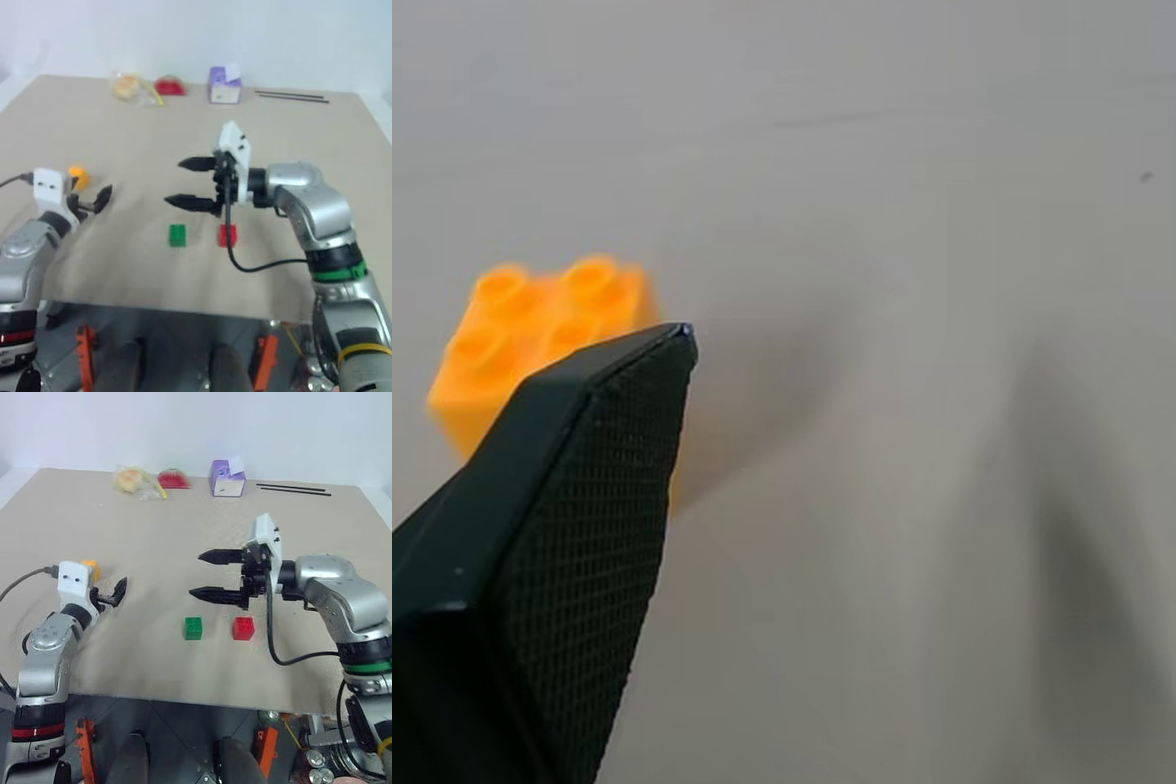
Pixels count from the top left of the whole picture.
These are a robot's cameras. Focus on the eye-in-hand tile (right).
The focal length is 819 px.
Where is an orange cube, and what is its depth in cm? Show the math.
Position in the image: (537, 333)
Edge pixels: (427, 401), (621, 262)
Size in pixels = √((621 - 427)² + (401 - 262)²) = 239 px
True size ≈ 4.0 cm
Distance from the camera = focal length × true size / size in pixels = 819 × 4.0 / 239 = 13.7 cm
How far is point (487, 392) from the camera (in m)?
0.14
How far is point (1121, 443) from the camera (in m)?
0.17
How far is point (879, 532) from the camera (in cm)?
15.4
